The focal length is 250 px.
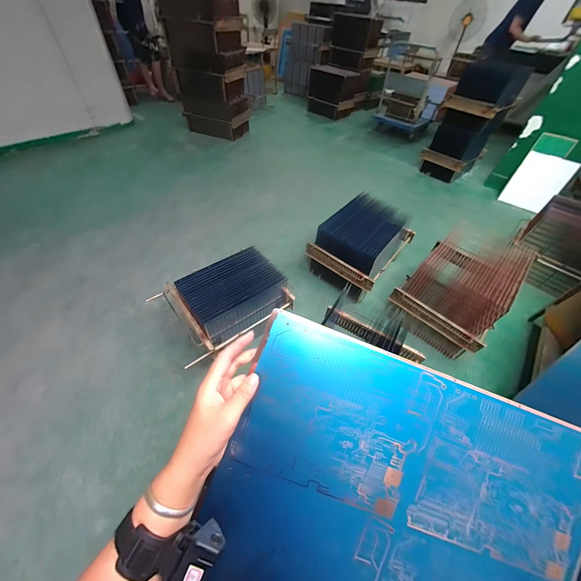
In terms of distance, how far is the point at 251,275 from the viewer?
39.03 inches

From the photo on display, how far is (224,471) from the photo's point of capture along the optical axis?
321 mm

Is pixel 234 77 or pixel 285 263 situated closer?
pixel 285 263

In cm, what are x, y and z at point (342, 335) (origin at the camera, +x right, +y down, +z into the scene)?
(7.1, 6.1, 33.8)

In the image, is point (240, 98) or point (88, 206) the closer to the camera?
point (88, 206)

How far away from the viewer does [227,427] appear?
26.0 cm

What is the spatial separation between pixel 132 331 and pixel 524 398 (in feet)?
5.172

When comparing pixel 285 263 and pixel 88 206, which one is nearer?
pixel 285 263

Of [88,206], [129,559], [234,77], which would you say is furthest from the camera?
[234,77]

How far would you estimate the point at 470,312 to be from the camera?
0.963m

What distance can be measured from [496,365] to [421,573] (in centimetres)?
107.1

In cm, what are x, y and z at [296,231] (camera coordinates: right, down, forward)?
(3.7, -38.2, 161.0)

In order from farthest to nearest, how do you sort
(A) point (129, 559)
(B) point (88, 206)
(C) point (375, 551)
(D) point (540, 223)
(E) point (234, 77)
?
(E) point (234, 77)
(B) point (88, 206)
(D) point (540, 223)
(C) point (375, 551)
(A) point (129, 559)

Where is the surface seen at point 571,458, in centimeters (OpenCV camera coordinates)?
(38.5, 23.0, 34.2)

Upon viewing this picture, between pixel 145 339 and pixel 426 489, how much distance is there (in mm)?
1116

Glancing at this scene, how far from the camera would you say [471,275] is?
95.2 centimetres

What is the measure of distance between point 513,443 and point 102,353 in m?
1.290

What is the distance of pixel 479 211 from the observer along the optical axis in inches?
73.51

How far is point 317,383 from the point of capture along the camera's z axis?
330 millimetres

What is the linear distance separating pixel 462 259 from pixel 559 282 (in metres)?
0.783

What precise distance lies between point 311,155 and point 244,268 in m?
1.888

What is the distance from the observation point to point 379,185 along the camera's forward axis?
2116 millimetres

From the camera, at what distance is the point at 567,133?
1685mm
